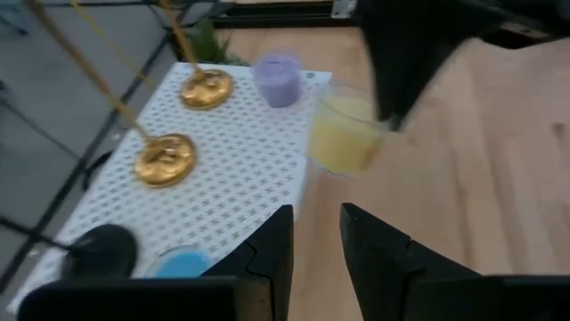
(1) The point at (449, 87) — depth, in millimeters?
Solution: 490
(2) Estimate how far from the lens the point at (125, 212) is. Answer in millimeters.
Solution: 275
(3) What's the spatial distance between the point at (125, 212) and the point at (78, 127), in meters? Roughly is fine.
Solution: 2.01
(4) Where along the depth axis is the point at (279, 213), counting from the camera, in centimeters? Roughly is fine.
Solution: 10
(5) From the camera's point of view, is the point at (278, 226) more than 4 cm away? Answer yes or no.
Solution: yes
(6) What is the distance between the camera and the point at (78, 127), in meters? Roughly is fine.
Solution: 1.86
